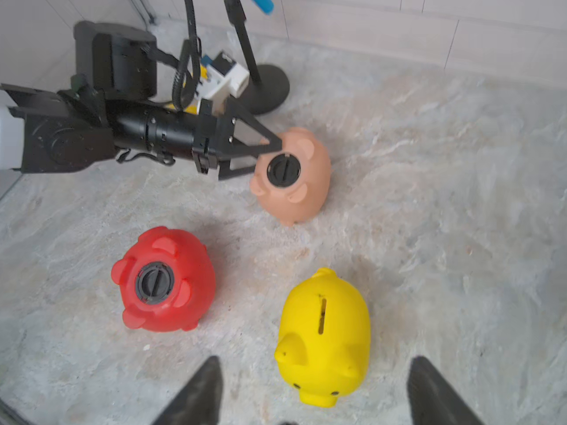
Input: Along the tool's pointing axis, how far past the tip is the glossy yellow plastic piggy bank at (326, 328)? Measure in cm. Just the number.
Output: 14.0
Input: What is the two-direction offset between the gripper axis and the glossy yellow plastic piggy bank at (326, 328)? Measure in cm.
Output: right 1.0, down 14.1
